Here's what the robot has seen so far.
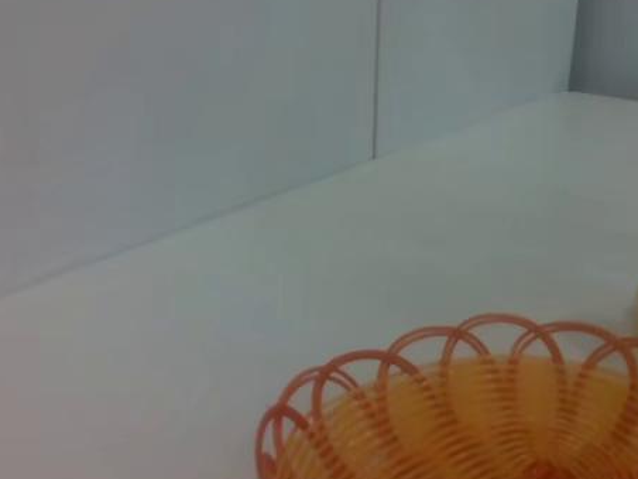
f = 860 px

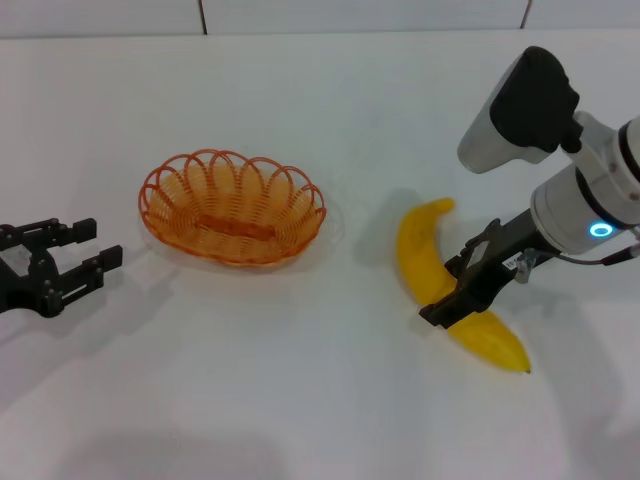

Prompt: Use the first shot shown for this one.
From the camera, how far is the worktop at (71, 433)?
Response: 37.6 cm

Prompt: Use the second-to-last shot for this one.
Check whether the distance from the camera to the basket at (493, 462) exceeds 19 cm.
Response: Yes

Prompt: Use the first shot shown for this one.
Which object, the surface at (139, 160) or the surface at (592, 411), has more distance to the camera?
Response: The surface at (139, 160)

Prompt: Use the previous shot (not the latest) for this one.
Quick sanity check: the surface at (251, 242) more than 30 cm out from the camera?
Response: Yes

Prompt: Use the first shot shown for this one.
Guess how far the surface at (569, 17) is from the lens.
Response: 92.1 cm

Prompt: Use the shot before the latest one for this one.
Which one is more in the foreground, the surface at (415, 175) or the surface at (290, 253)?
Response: The surface at (290, 253)

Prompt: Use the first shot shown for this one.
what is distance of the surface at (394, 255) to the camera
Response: 55.0 cm

